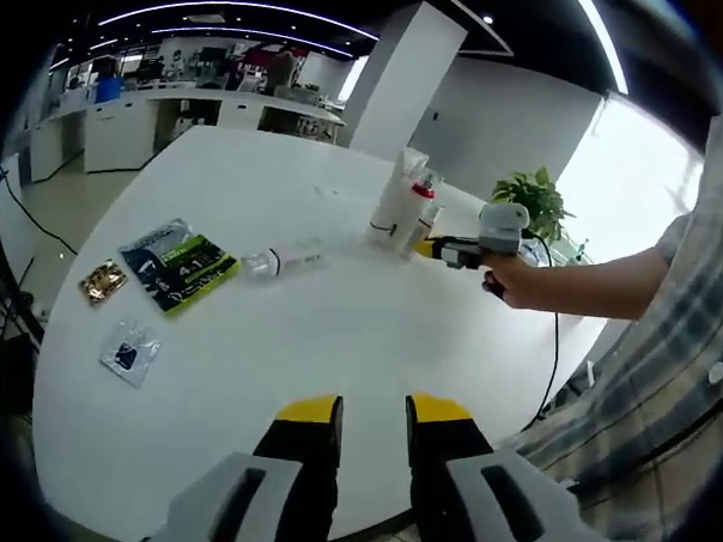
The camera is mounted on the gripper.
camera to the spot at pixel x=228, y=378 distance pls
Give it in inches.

Depth: 7.4 inches.

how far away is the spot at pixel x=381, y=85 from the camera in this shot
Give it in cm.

Around 214.0 centimetres.

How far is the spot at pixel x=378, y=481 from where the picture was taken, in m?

Somewhere near 0.163 metres.

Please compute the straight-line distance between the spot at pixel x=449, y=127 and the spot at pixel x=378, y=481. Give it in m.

The distance is about 3.562 metres.

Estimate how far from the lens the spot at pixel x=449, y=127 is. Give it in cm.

Approximately 281.2 centimetres.

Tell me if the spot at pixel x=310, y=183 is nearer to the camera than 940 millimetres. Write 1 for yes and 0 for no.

1

